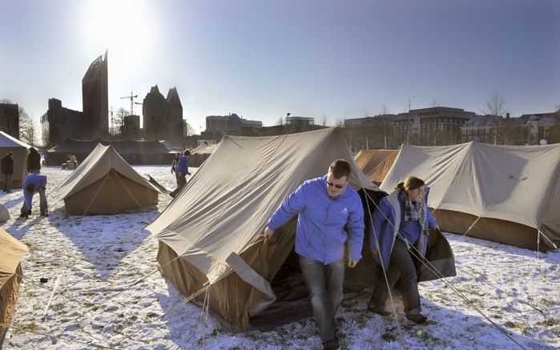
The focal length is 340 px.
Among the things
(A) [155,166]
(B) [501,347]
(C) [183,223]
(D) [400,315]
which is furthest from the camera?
(A) [155,166]

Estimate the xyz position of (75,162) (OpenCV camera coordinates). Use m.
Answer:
(-17.46, -1.10, 28.98)

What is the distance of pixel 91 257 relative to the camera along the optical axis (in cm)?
636

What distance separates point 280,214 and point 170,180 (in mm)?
18421

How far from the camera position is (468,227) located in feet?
26.7

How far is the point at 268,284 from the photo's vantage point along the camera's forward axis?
3.69 m

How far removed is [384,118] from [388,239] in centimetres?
4962

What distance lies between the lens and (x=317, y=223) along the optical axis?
346 cm

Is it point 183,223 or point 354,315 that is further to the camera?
point 183,223

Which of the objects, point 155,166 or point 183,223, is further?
point 155,166

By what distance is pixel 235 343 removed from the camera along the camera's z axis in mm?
3615

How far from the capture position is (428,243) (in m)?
4.59

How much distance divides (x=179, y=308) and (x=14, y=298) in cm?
197

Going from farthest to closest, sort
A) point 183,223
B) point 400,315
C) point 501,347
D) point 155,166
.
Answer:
point 155,166 > point 183,223 > point 400,315 > point 501,347

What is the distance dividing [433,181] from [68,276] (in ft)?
28.1

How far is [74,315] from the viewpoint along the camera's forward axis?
4184 mm

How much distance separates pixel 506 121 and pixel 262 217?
1565 inches

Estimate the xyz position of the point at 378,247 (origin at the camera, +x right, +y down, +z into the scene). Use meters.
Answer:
(1.15, 0.84, 3.97)

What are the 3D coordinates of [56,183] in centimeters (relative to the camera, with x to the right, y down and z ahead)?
(-1194, 47, 1811)

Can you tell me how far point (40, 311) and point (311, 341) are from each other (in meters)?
3.41

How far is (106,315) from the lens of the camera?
421 cm

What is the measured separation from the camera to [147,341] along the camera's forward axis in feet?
12.0

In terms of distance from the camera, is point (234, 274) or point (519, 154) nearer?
point (234, 274)
